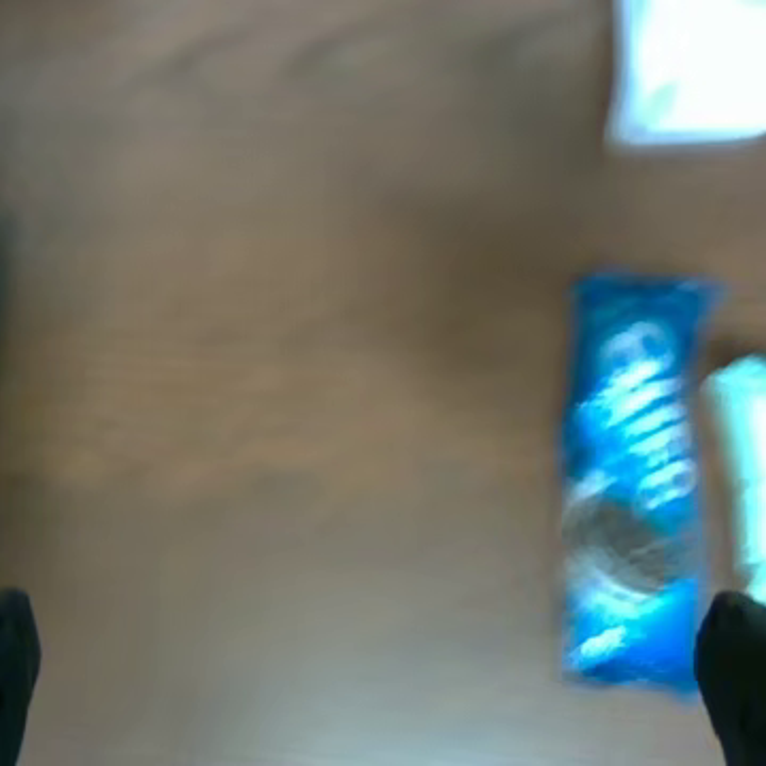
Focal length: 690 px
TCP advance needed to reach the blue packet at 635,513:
0.18 m
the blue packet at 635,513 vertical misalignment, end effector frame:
down by 0.11 m
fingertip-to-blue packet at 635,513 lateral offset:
right by 0.12 m
